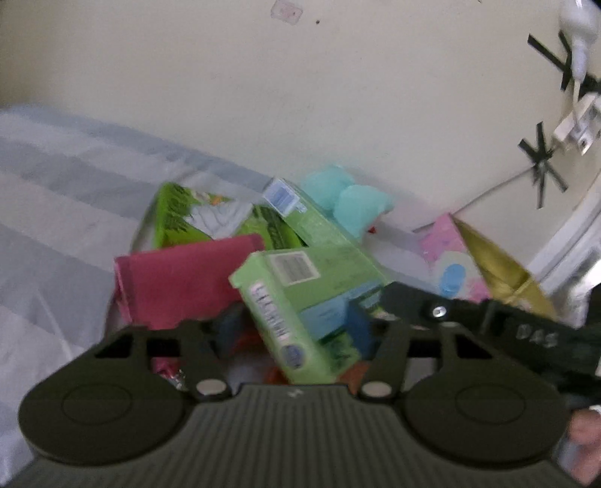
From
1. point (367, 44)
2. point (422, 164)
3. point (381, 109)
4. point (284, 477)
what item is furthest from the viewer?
point (422, 164)

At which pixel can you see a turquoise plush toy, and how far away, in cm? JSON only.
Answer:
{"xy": [349, 203], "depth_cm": 30.4}

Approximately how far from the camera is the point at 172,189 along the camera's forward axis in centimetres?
23.2

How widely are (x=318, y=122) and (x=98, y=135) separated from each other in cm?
29.6

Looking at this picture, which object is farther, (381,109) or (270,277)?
(381,109)

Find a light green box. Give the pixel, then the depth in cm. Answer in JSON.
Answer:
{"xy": [301, 304], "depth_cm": 12.7}

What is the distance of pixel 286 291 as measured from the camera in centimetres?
12.8

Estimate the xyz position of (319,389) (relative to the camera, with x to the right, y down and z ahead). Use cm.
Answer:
(0.7, 3.6, 6.2)

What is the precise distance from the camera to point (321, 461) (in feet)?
0.131

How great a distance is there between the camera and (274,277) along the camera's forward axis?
12.9cm

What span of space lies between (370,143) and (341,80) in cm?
9.7

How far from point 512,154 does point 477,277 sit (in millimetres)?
265

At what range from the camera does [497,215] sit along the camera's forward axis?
43.2 cm

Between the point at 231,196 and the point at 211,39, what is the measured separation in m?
0.204

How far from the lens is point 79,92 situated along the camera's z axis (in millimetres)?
286

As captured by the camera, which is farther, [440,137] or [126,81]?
[440,137]

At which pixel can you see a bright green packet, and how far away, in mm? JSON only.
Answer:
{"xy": [177, 218], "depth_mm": 207}

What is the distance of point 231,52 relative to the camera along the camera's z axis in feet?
0.919

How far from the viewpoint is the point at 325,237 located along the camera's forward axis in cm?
27.2

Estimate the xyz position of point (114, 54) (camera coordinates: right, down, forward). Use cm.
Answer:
(-24.4, -26.1, 26.1)

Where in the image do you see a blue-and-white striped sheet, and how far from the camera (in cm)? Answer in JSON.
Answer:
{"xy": [56, 188], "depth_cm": 19.7}

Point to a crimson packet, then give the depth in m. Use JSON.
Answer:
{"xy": [180, 278], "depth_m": 0.144}
